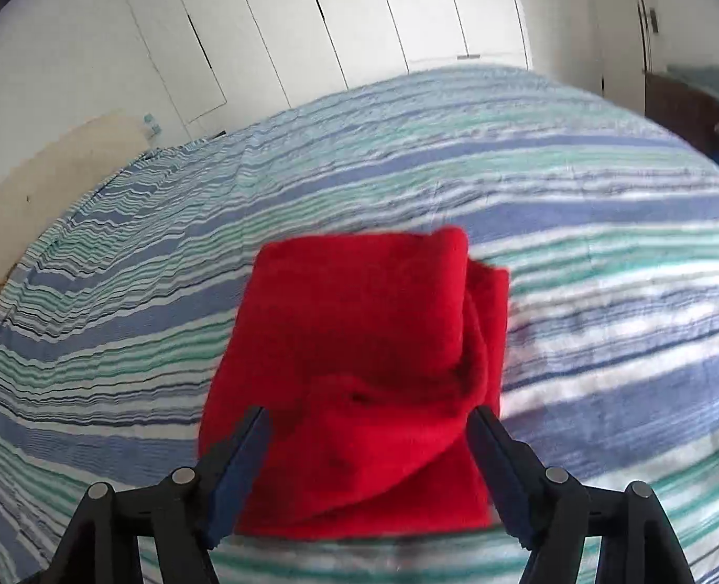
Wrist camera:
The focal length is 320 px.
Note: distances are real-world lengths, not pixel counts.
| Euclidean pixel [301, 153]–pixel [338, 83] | 136.3 cm |
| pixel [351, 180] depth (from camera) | 43.6 cm |
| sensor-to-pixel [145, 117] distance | 133.1 cm |
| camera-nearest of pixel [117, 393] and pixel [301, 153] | pixel [117, 393] |
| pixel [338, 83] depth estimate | 160.1 cm |
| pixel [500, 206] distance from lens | 29.0 cm |
